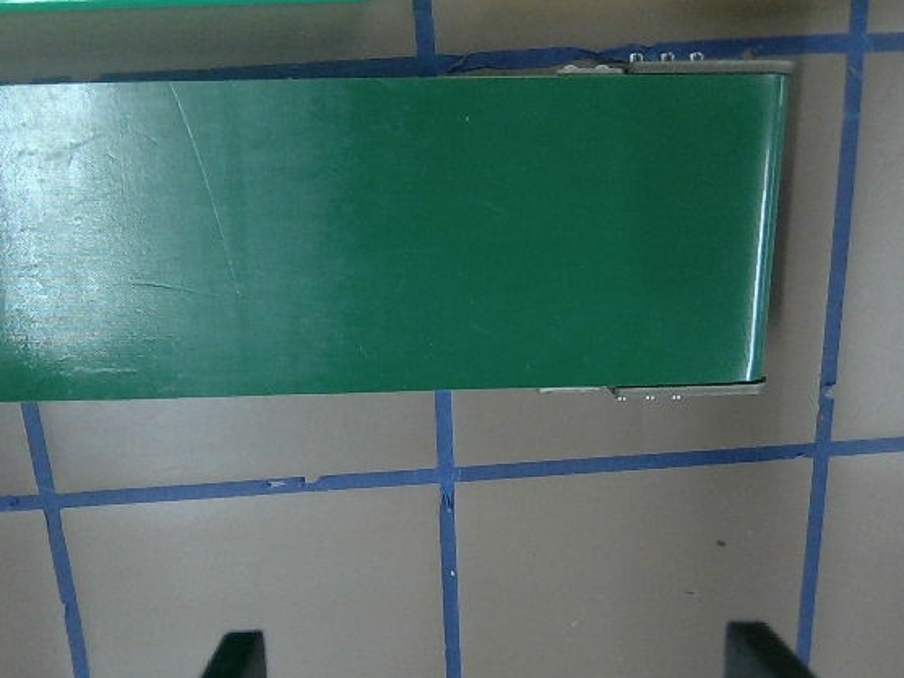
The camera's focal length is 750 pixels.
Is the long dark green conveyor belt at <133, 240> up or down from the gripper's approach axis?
Up.
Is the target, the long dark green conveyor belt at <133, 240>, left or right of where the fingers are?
Left.
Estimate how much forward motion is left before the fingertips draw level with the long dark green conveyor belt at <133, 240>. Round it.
Roughly 21 cm.
